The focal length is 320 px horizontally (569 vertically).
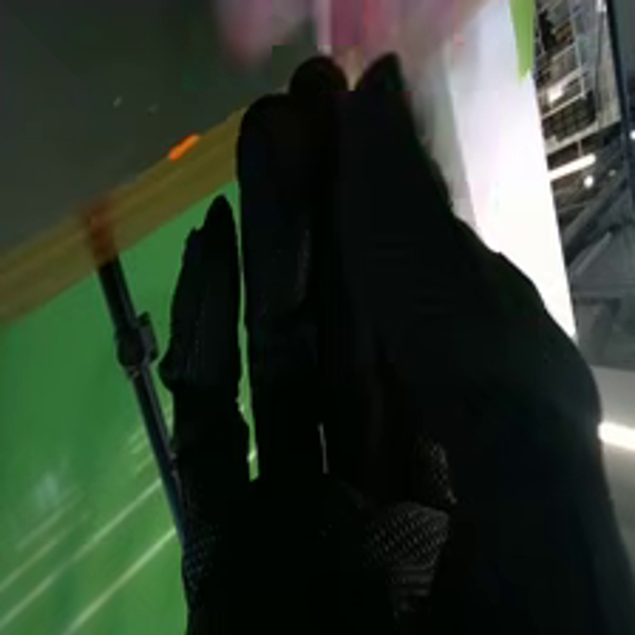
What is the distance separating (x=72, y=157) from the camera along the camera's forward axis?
15.7 centimetres

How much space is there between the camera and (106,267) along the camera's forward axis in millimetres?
327

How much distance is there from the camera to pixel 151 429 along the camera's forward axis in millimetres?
340

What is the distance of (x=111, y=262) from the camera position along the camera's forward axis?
1.077 ft
